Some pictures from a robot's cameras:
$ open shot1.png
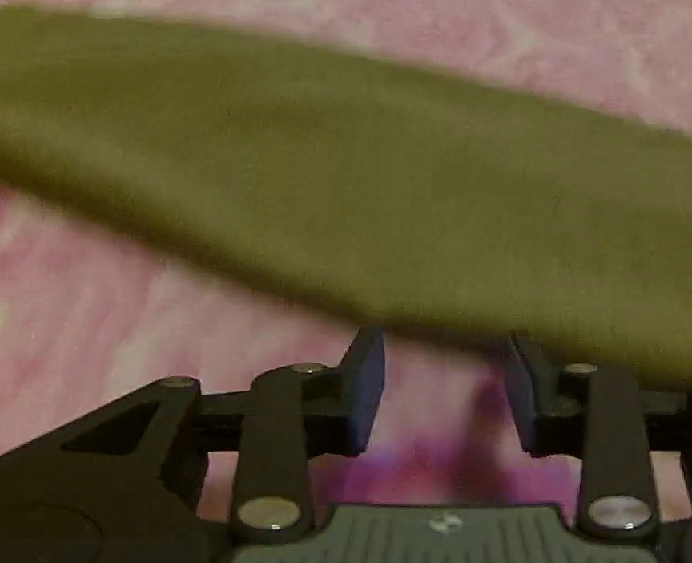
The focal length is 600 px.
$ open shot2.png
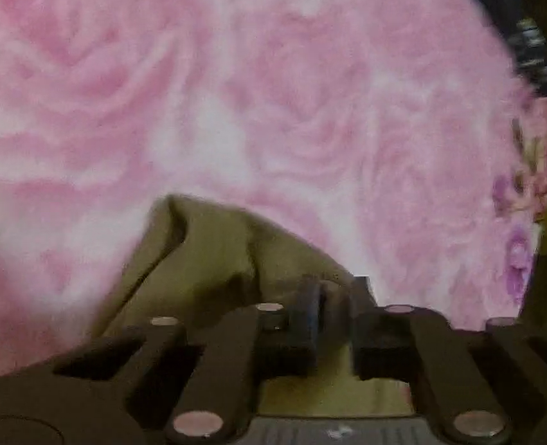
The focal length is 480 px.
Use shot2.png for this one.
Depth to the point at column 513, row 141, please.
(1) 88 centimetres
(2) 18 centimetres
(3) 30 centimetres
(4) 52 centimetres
(4)

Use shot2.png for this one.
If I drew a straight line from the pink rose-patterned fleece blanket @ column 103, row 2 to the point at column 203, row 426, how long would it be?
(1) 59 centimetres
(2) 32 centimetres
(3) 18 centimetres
(3)

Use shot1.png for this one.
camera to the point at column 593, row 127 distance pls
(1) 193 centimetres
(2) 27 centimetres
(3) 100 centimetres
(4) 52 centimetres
(2)

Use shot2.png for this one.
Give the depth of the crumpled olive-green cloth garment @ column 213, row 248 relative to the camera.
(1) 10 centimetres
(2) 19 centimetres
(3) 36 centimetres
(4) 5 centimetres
(2)

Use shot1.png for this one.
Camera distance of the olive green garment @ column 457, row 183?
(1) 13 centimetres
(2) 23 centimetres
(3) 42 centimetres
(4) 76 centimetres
(2)

